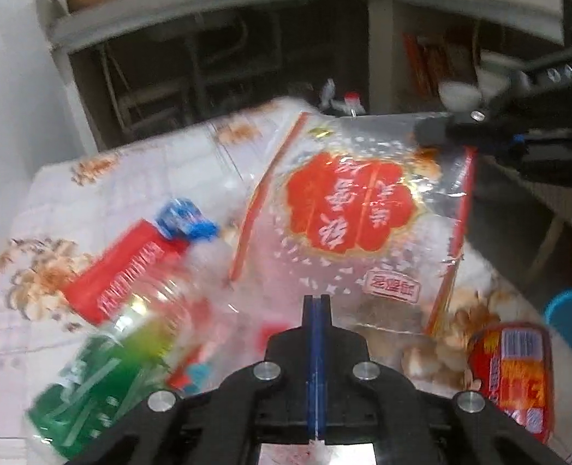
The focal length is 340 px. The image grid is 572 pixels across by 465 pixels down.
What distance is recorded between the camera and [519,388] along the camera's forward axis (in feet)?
0.460

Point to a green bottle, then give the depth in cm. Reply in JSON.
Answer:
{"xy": [96, 383], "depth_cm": 18.5}

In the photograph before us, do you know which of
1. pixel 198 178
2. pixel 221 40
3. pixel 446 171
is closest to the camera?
pixel 446 171

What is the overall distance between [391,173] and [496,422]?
6.06 inches

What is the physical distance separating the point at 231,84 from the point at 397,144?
129.4 cm

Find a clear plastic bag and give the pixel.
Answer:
(353, 215)

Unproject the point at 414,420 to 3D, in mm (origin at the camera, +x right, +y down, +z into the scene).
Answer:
(27, 42, 61)

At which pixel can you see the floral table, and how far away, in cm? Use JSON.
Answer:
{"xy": [141, 171], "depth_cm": 50.7}

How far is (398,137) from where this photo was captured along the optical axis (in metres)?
0.190

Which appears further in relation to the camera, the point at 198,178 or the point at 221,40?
the point at 221,40

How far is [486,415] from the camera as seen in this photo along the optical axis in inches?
2.27

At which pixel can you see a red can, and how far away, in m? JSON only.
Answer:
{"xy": [512, 377], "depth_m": 0.147}

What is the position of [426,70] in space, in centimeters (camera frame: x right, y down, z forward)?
(41.9, -49.4, 87.1)

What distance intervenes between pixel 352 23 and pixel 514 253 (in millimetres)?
1097

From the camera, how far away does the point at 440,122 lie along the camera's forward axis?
158mm

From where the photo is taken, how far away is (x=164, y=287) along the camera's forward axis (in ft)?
0.785

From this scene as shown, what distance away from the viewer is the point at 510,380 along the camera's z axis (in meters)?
0.146

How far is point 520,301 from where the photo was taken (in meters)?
0.253

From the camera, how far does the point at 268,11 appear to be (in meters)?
1.111

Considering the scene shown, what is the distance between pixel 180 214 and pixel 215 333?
5.89 inches

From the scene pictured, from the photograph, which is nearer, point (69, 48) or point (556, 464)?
point (556, 464)
